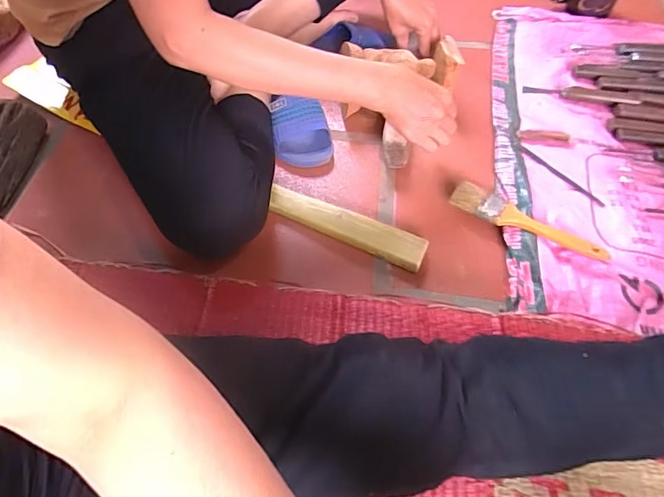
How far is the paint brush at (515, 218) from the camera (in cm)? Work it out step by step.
Edges: (453, 189), (608, 262)
True size across the line of sight: about 21.1 cm
Size in pixels = sqrt((608 - 453)^2 + (262 - 189)^2) = 171 px
Focal length: about 460 px
Distance = focal length * true size / size in pixels = 460 * 21.1 / 171 = 56.8 cm
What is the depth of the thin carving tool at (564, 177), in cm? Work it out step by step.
Edges: (519, 146), (604, 207)
True size across the line of sight: about 14.0 cm
Size in pixels = sqrt((604 - 519)^2 + (207 - 146)^2) = 105 px
Distance = focal length * true size / size in pixels = 460 * 14.0 / 105 = 61.3 cm
